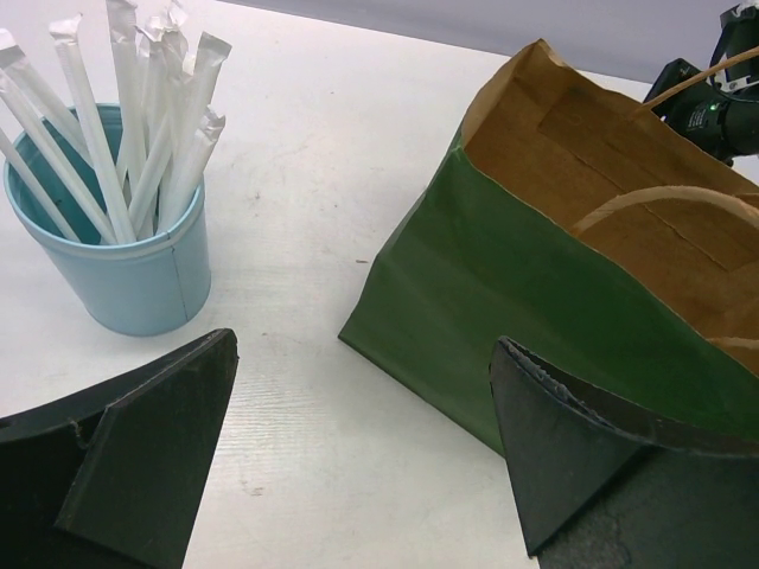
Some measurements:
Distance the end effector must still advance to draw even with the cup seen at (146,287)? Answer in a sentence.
The cup seen at (146,287) is 114 mm ahead.

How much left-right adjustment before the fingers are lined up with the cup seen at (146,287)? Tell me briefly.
Estimate: 151 mm left.

